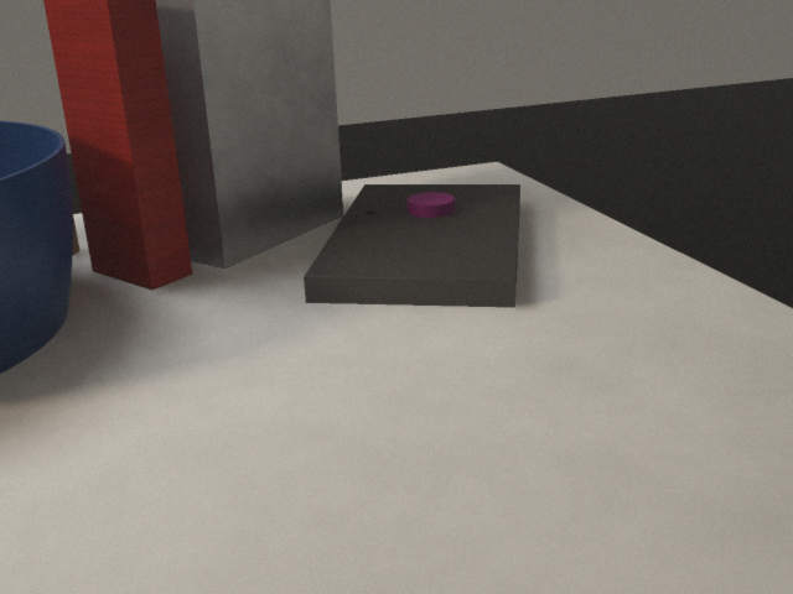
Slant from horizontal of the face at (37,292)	79 degrees
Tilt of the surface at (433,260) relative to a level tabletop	0 degrees
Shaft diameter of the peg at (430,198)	3.4 centimetres
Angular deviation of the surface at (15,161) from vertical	4 degrees
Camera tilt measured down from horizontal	22 degrees
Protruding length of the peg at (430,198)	0.9 centimetres
